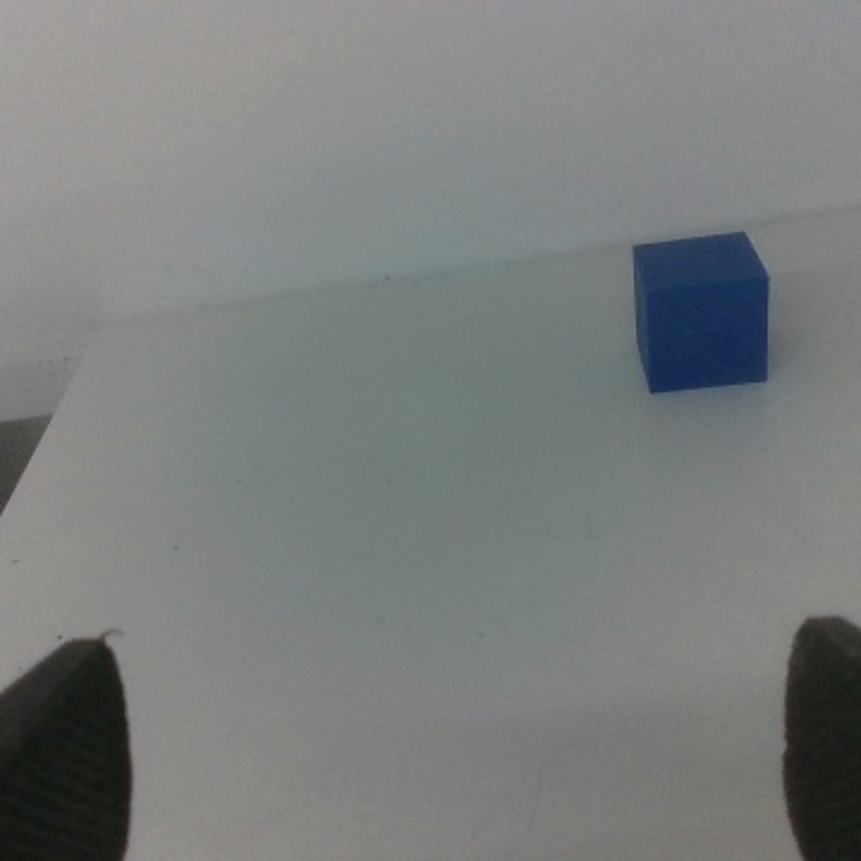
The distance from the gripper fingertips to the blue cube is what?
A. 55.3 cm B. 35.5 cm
B
